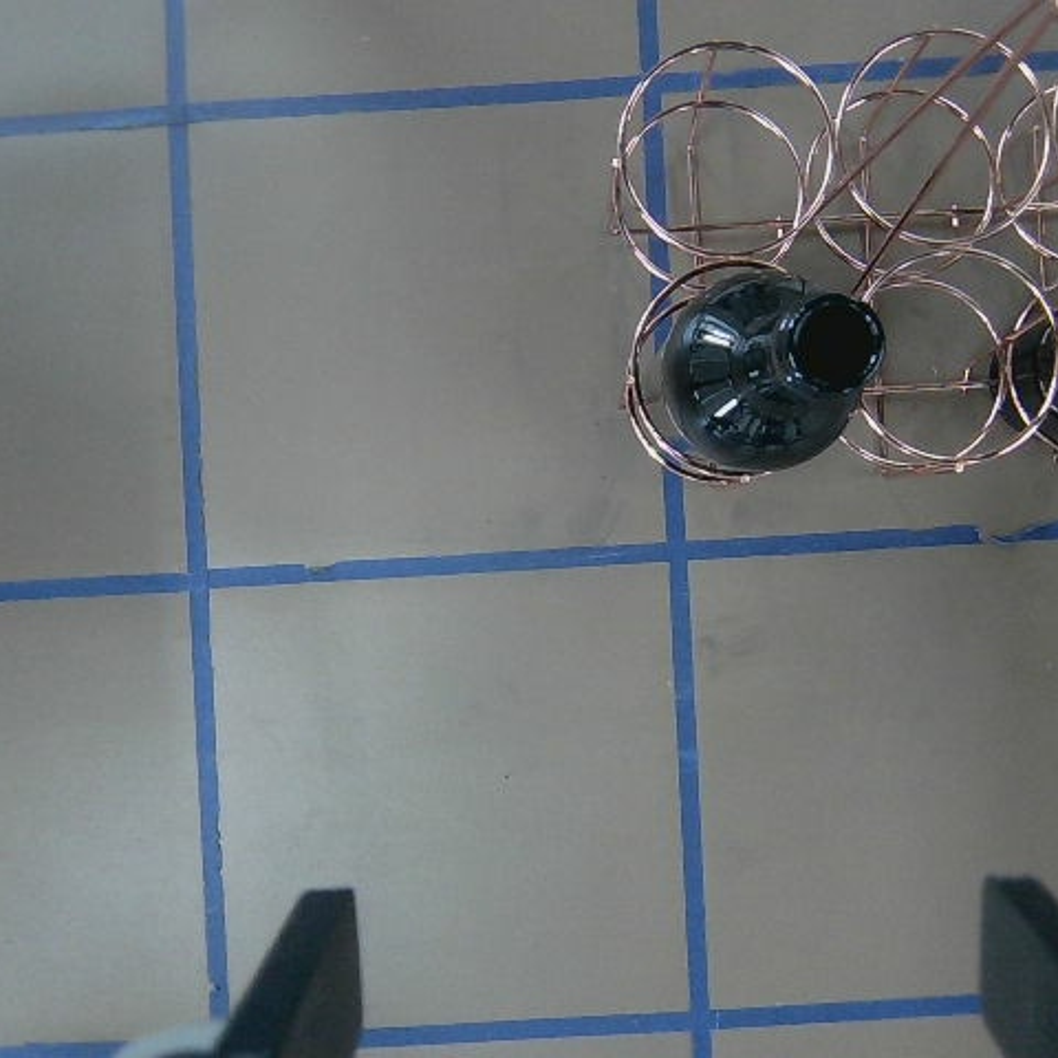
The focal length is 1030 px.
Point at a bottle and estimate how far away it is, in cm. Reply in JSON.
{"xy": [746, 373], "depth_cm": 33.4}
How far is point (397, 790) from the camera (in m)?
0.525
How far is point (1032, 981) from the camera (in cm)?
12.9
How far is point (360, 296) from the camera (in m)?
0.526
